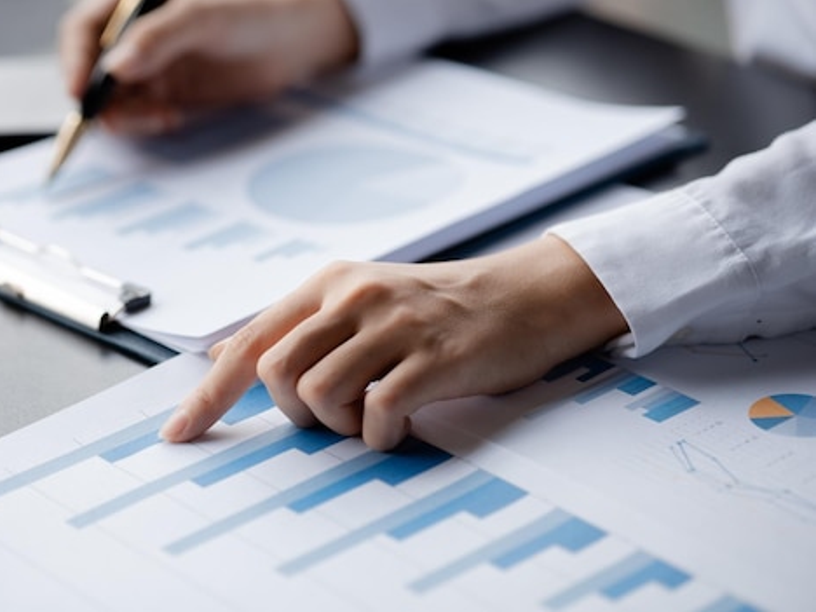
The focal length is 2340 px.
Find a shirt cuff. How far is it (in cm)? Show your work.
Position in the image: (659, 265)
Opposite edges: (551, 227), (754, 295)
Span in pixels = √((754 − 551)² + (295 − 227)²) = 214 px
Physical span ≈ 7.6 cm
Distance from the camera = focal length × physical span / span in pixels = 2340 × 7.6 / 214 = 83.1 cm
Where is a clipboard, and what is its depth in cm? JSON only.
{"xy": [258, 201], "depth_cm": 94.4}
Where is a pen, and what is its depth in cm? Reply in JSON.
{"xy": [119, 21], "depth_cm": 104.1}
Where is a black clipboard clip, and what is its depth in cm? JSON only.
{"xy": [37, 274], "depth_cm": 89.2}
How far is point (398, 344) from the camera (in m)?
0.798
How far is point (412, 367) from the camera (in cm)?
78.9
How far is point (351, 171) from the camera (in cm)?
96.0
